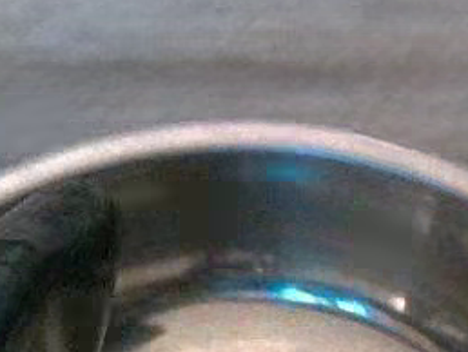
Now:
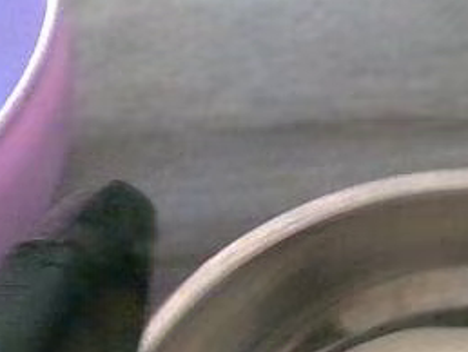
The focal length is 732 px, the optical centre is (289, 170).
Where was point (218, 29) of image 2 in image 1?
out of view
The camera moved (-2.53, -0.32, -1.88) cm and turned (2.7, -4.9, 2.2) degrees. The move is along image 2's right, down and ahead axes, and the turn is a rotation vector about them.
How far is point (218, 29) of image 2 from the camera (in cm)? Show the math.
Same point in image 1: out of view, so can't triangulate
Depth ~ 20.5 cm
